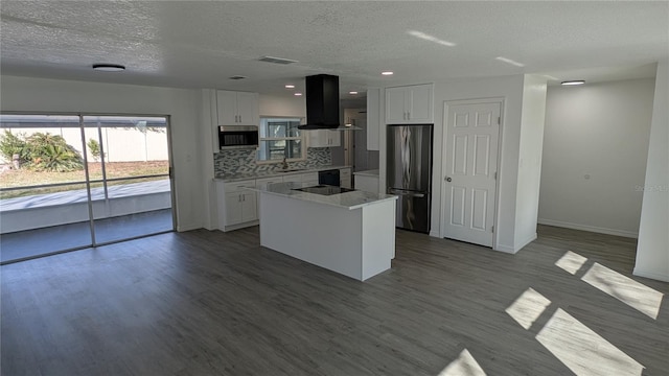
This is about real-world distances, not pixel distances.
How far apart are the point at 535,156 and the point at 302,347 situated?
428 centimetres

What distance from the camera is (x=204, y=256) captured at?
498 cm

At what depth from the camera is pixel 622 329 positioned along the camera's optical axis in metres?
3.05

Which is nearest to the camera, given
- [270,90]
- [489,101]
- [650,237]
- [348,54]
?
[348,54]

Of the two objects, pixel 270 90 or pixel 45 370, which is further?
pixel 270 90

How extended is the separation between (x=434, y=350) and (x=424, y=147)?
3512 mm

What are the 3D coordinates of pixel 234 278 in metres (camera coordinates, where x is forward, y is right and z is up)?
(4.21, -1.15, -1.04)

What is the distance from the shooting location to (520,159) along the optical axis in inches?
190

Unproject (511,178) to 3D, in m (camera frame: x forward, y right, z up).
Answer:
(4.88, 2.36, 0.13)

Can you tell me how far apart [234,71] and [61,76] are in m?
2.28

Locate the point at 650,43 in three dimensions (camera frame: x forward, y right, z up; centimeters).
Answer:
(302, 261, 119)

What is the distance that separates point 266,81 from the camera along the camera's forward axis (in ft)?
17.2

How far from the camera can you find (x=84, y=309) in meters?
3.50

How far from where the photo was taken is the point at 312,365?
104 inches

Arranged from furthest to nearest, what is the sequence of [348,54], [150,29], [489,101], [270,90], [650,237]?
1. [270,90]
2. [489,101]
3. [650,237]
4. [348,54]
5. [150,29]

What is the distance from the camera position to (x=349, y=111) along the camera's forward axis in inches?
374

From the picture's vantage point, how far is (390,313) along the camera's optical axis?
335 centimetres

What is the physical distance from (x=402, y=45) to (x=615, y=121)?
449cm

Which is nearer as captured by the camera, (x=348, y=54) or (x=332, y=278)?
(x=348, y=54)

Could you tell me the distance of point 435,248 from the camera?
17.1ft

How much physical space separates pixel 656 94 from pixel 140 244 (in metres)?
6.78

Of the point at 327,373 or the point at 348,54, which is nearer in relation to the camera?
the point at 327,373

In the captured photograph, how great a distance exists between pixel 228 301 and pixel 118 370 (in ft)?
3.80
